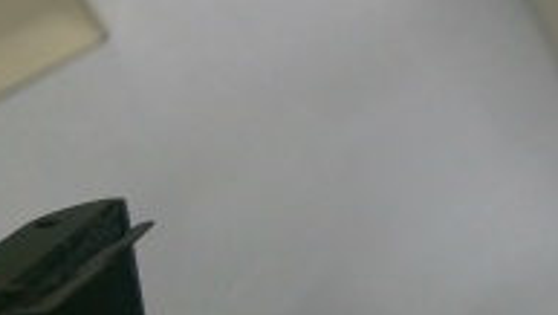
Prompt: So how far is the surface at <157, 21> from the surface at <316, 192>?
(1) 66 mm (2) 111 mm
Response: 1

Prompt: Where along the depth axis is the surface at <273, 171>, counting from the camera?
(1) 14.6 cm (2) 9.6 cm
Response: 1

